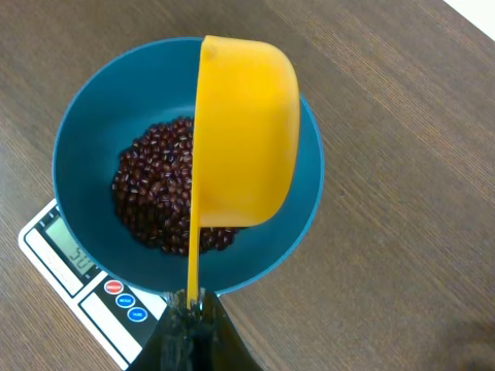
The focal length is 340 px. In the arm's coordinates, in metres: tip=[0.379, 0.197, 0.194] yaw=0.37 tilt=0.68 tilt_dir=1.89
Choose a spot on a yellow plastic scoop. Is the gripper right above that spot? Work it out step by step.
Yellow plastic scoop: pixel (246, 101)
Where the gripper would land: (190, 282)
Error right in the picture ≈ 0.013 m
Error up in the picture ≈ 0.059 m
Picture right, in the arm's axes = (cos(yaw), sin(yaw)) = (cos(0.37), sin(0.37)) = (0.932, 0.362)
Picture up, in the arm's axes = (-sin(yaw), cos(yaw)) = (-0.362, 0.932)
Move = error right · picture right + error up · picture up = 0.013 · (0.932, 0.362) + 0.059 · (-0.362, 0.932) = (-0.009, 0.060) m
Goal = tip + move = (0.379, 0.197) + (-0.009, 0.060) = (0.370, 0.257) m
Length of the move = √((-0.009)² + 0.060²) = 0.061 m
Lined up (within 0.02 m)? 0.061 ≥ 0.02, so no
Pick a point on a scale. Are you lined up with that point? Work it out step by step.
Scale: pixel (118, 310)
Where the gripper would land: (190, 282)
Error right in the picture ≈ -0.059 m
Error up in the picture ≈ -0.021 m
Picture right, in the arm's axes = (cos(yaw), sin(yaw)) = (cos(0.37), sin(0.37)) = (0.932, 0.362)
Picture up, in the arm's axes = (-sin(yaw), cos(yaw)) = (-0.362, 0.932)
Move = error right · picture right + error up · picture up = -0.059 · (0.932, 0.362) + (-0.021) · (-0.362, 0.932) = (-0.047, -0.041) m
Goal = tip + move = (0.379, 0.197) + (-0.047, -0.041) = (0.332, 0.156) m
Length of the move = √((-0.047)² + (-0.041)²) = 0.062 m
Lined up (within 0.02 m)? 0.062 ≥ 0.02, so no
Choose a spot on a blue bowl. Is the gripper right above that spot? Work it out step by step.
Blue bowl: pixel (136, 94)
Where the gripper would land: (190, 282)
Error right in the picture ≈ -0.044 m
Error up in the picture ≈ 0.138 m
Picture right, in the arm's axes = (cos(yaw), sin(yaw)) = (cos(0.37), sin(0.37)) = (0.932, 0.362)
Picture up, in the arm's axes = (-sin(yaw), cos(yaw)) = (-0.362, 0.932)
Move = error right · picture right + error up · picture up = -0.044 · (0.932, 0.362) + 0.138 · (-0.362, 0.932) = (-0.091, 0.113) m
Goal = tip + move = (0.379, 0.197) + (-0.091, 0.113) = (0.288, 0.310) m
Length of the move = √((-0.091)² + 0.113²) = 0.145 m
Lined up (within 0.02 m)? 0.145 ≥ 0.02, so no
